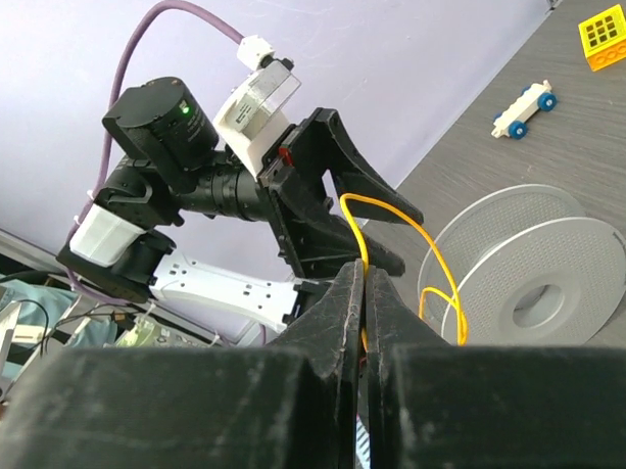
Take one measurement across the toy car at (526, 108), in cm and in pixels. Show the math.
Physical span ~ 11.3 cm
Endpoints: (497, 137), (550, 86)
Apparent span = sqrt((550 - 497)**2 + (137 - 86)**2) = 74 px
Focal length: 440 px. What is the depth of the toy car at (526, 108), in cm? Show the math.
Depth = focal length * physical span / apparent span = 440 * 11.3 / 74 = 67.2 cm
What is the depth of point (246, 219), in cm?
36.2
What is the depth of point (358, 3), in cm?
78.7
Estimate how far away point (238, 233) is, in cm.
87.0
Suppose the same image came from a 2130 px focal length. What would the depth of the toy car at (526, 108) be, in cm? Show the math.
Depth = focal length * physical span / apparent span = 2130 * 11.3 / 74 = 325.3 cm
